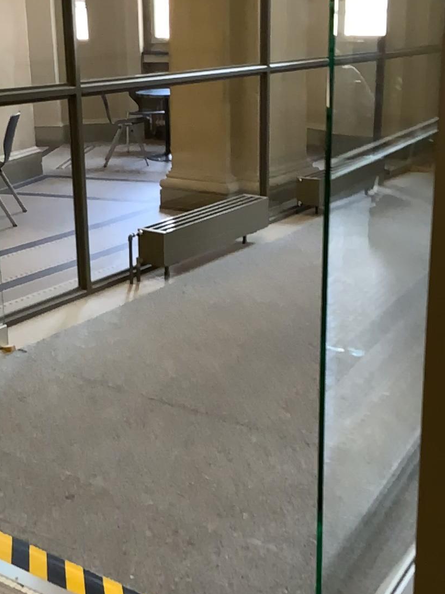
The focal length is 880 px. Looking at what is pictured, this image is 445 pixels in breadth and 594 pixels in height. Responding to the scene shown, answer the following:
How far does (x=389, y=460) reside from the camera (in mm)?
3114

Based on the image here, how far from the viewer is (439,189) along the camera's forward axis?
5.03ft

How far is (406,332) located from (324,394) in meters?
1.35

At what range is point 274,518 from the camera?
109 inches

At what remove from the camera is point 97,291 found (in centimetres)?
493

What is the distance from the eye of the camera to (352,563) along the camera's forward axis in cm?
254

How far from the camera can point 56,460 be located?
3.11 metres

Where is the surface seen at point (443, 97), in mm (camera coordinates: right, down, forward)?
(373, -336, 1479)

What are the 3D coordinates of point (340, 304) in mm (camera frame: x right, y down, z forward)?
(633, 38, 4729)

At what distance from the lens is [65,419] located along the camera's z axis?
3.42 metres

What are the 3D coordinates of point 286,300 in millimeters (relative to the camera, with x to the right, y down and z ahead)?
(350, 16, 4786)

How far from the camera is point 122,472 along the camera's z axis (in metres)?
3.03

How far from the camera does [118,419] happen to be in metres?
3.42
